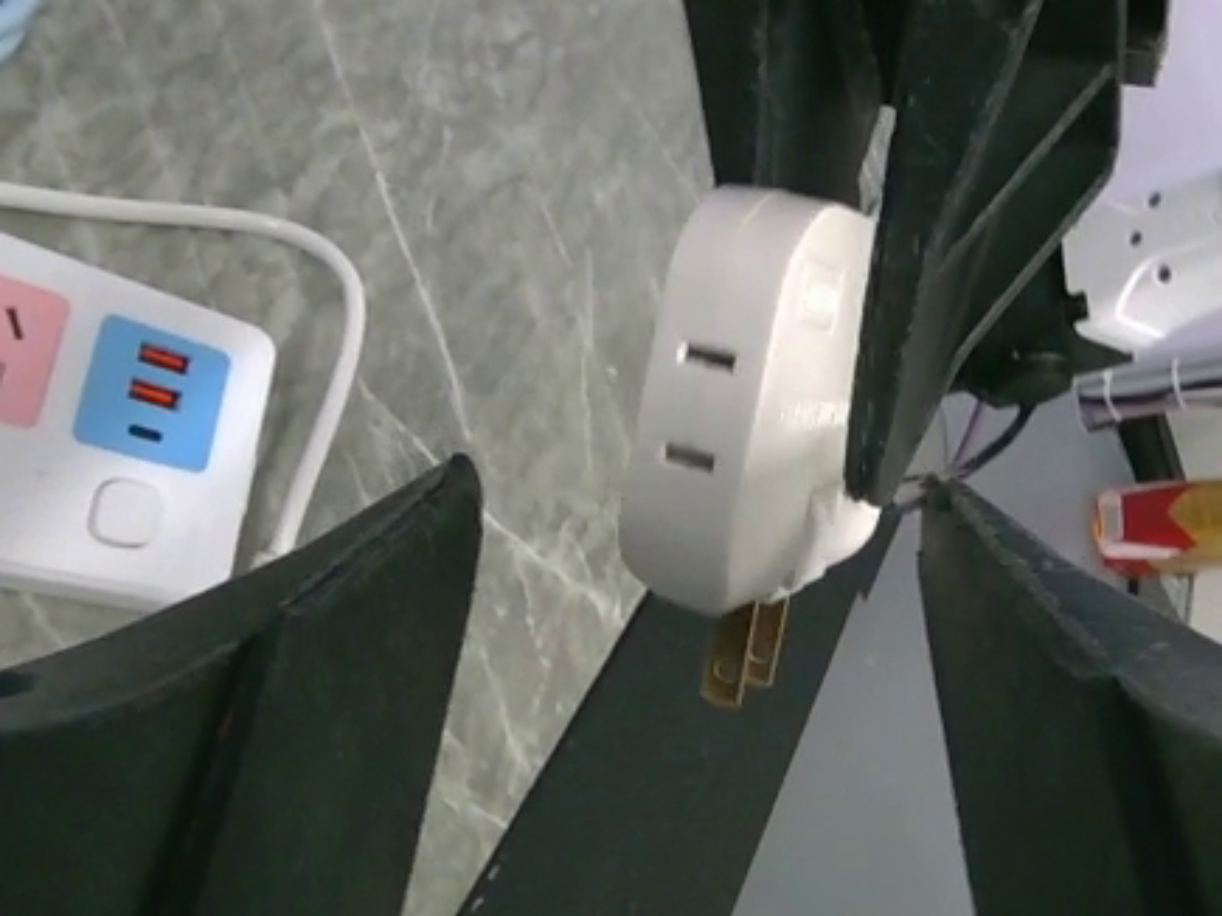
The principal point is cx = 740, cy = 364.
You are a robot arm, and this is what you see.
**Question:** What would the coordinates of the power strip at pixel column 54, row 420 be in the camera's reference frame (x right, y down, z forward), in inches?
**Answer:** (-6.4, 0.5, 10.2)

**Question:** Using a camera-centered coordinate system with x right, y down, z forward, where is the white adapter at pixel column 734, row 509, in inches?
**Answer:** (0.0, 0.7, 5.3)

